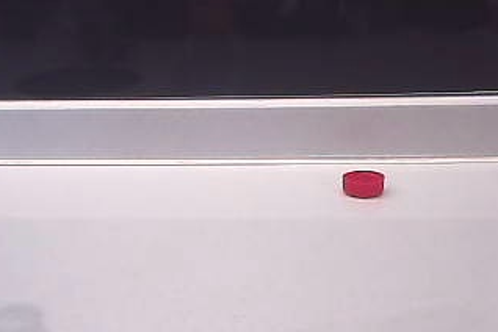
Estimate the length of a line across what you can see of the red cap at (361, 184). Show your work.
True size ≈ 3.1 cm
Edge pixels: (343, 184), (382, 184)
Size in pixels = 382 − 343 = 39 px
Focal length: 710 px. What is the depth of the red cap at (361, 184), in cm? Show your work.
Depth = focal length × true size / size in pixels = 710 × 3.1 / 39 = 56.4 cm
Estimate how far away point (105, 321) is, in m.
0.390
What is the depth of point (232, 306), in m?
0.404
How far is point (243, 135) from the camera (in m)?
0.640
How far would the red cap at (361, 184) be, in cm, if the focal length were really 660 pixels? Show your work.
Depth = focal length × true size / size in pixels = 660 × 3.1 / 39 = 52.5 cm
